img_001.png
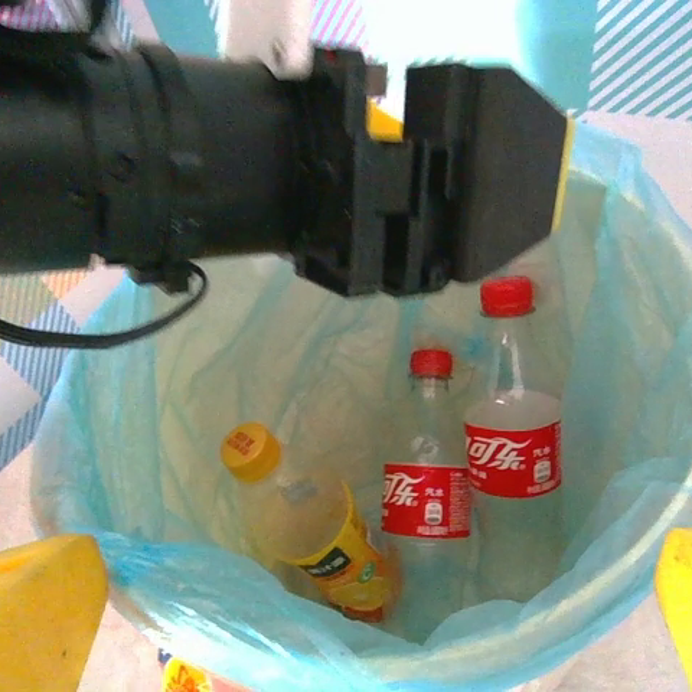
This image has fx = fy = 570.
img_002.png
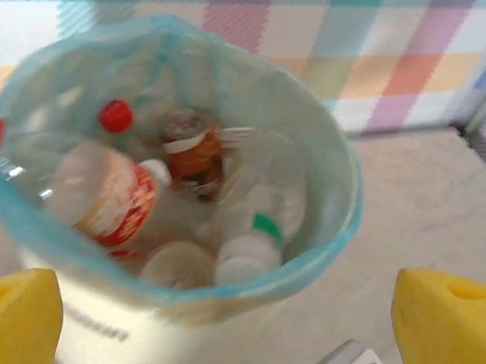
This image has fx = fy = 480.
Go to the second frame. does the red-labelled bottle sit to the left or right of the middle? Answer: left
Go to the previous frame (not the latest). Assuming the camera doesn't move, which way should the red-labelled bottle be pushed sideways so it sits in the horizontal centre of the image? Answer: left
